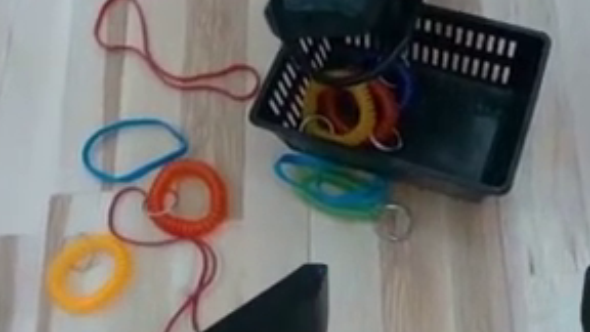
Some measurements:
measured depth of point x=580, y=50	43.0 cm
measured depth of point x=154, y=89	48.6 cm
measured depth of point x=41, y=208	47.3 cm
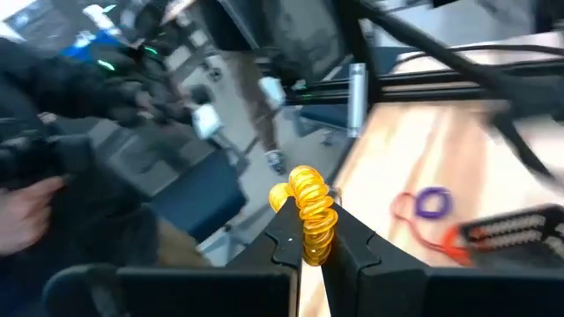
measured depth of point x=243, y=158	142.5 cm
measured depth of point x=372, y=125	60.2 cm
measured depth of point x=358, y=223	8.0 cm
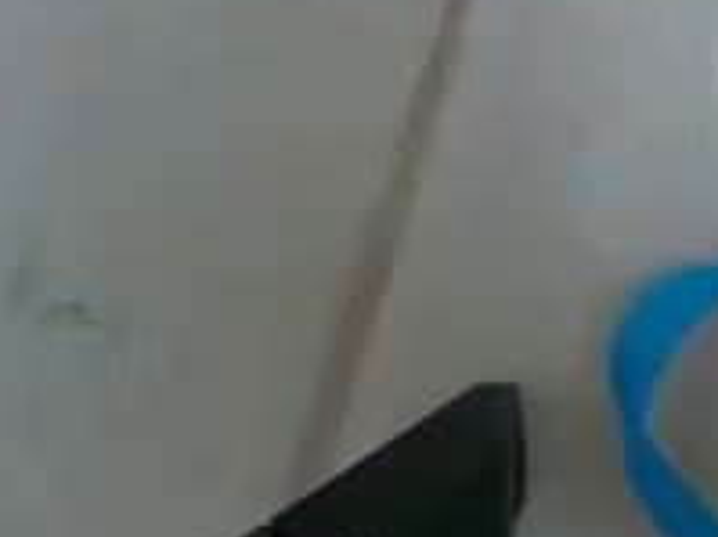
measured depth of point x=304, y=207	9.6 cm
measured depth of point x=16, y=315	10.1 cm
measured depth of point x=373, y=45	9.3 cm
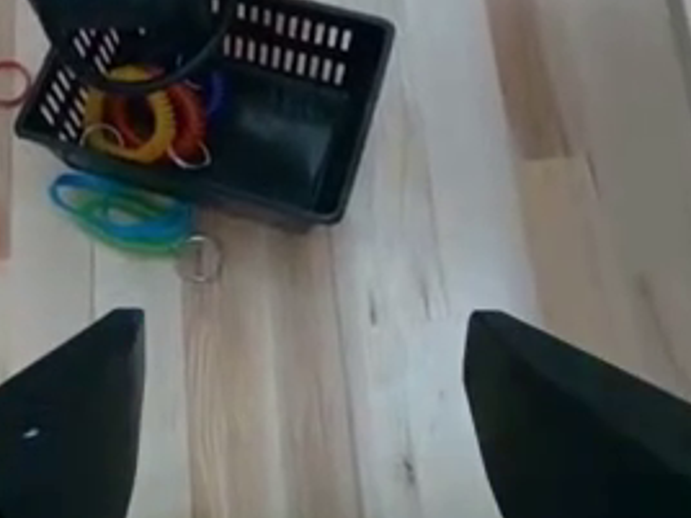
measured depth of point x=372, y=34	40.5 cm
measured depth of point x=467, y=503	40.3 cm
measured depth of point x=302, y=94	44.5 cm
